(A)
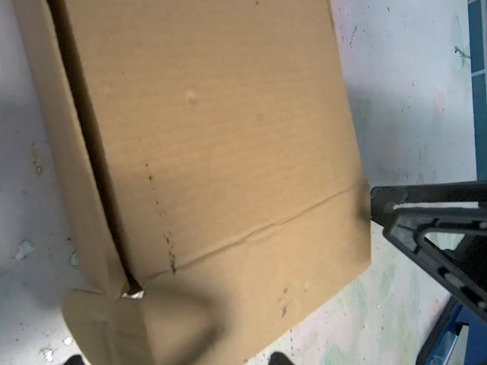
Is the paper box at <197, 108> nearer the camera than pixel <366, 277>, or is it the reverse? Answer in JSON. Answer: {"answer": "paper box at <197, 108>"}
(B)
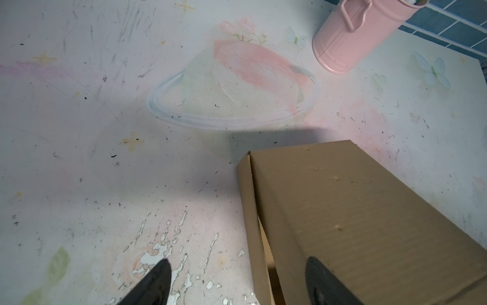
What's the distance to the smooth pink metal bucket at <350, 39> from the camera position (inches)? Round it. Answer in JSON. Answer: {"answer_in": 11}
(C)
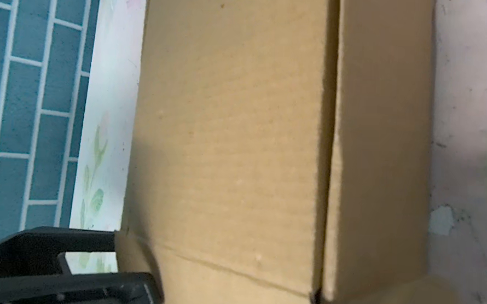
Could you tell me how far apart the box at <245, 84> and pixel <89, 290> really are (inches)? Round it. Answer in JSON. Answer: {"answer_in": 4}
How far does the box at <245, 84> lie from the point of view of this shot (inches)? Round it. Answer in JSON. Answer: {"answer_in": 5}
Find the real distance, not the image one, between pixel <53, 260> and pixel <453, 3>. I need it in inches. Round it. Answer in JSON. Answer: {"answer_in": 9}
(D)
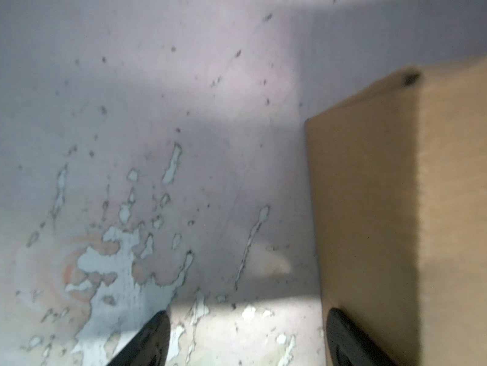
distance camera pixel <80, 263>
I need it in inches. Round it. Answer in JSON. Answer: {"answer_in": 3}
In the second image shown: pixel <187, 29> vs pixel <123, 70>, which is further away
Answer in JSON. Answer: {"answer": "pixel <187, 29>"}
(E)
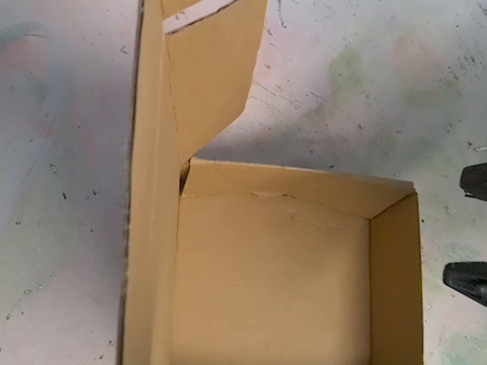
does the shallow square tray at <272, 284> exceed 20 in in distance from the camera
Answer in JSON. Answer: {"answer": false}
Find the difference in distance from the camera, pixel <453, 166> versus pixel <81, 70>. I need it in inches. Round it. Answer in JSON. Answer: {"answer_in": 3}
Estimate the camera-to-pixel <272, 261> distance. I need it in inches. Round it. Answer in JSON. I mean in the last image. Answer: {"answer_in": 14}
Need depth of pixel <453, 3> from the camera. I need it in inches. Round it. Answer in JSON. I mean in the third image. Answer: {"answer_in": 5}
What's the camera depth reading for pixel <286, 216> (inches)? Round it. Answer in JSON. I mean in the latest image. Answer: {"answer_in": 14}
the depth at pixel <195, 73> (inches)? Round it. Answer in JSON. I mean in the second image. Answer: {"answer_in": 10}
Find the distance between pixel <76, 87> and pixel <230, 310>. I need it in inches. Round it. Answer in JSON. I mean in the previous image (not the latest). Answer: {"answer_in": 4}
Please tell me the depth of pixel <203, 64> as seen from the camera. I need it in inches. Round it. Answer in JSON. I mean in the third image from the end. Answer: {"answer_in": 6}
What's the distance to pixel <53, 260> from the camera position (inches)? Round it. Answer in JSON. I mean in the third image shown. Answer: {"answer_in": 9}
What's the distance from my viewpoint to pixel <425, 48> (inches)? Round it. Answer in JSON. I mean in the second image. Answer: {"answer_in": 17}
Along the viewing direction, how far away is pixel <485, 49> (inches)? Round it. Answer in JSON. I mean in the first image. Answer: {"answer_in": 26}
